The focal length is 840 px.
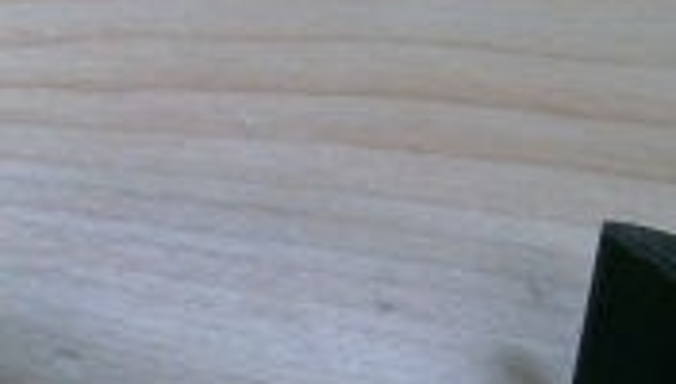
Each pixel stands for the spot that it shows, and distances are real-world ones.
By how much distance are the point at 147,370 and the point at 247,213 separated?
0.027m

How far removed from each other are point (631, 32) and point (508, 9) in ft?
0.064

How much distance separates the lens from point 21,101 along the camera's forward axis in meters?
0.122

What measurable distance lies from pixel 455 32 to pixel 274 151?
38 mm

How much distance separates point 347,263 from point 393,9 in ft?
0.156

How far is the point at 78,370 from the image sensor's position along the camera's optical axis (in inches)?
4.02

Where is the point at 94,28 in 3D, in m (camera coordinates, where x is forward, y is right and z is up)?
(0.132, -0.039, 0.026)

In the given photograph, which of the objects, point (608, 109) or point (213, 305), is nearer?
point (213, 305)

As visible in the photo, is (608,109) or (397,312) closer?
(397,312)

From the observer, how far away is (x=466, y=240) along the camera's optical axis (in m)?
0.120

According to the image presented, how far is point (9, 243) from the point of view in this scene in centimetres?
11.0

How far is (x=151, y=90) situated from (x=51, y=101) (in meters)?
0.015

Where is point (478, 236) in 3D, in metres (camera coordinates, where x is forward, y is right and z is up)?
(0.121, 0.019, -0.006)

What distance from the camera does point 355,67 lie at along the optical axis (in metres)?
0.134

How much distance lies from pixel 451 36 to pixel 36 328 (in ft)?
0.260

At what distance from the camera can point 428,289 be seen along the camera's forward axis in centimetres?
11.5

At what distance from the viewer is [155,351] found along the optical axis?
105 millimetres

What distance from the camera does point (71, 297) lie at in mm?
107

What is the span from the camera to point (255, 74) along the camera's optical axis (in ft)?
0.429

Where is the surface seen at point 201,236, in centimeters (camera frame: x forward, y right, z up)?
(11.5, -1.9, -0.6)
